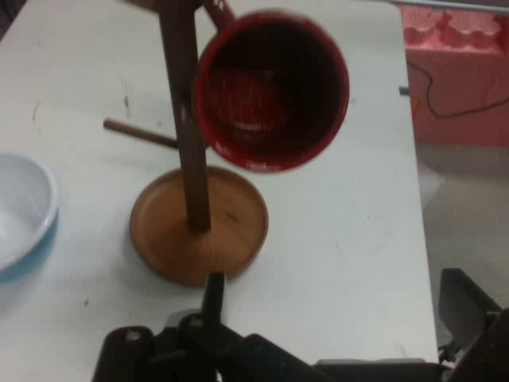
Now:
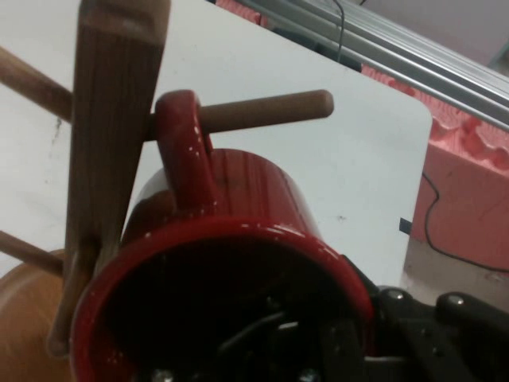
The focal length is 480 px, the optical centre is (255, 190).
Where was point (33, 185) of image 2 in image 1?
[126, 145]
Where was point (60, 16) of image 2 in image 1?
[94, 33]
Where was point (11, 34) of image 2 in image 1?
[65, 56]
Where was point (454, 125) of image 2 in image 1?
[429, 25]
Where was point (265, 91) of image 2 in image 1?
hidden
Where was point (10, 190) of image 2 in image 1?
[113, 152]
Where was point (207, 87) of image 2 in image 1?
hidden
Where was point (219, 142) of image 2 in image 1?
hidden
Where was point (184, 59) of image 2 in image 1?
hidden
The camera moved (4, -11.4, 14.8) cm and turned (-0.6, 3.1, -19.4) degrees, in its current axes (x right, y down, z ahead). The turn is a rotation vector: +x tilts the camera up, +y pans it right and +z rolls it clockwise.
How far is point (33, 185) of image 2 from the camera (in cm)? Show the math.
In image 1: (126, 145)
Lens distortion: small
With the camera's turn undone = (126, 145) rotated by (0.6, -3.1, 19.4) degrees = (122, 94)
Parallax in y = 94 - 185 = -91 px
Pixels from centre = 94 - 190 = -96 px
Depth = (focal length × move down - pixels from centre × move ahead) / parallax = (480 × (-11.4) - (-96) × 14.8) / (-91) = (-5472 - (-1420.8)) / (-91) = -4051.2 / (-91) = 44.5 cm
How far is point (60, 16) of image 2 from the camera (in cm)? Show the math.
In image 1: (94, 33)
Lens distortion: small
With the camera's turn undone = (94, 33) rotated by (0.6, -3.1, 19.4) degrees = (128, -25)
Parallax in x = 128 - 60 = 68 px
Pixels from centre = 128 - 255 = -127 px
Depth = (focal length × move right - pixels from centre × move ahead) / parallax = (480 × 4 - (-127) × 14.8) / 68 = (1920 - (-1879.6)) / 68 = 3799.6 / 68 = 55.9 cm
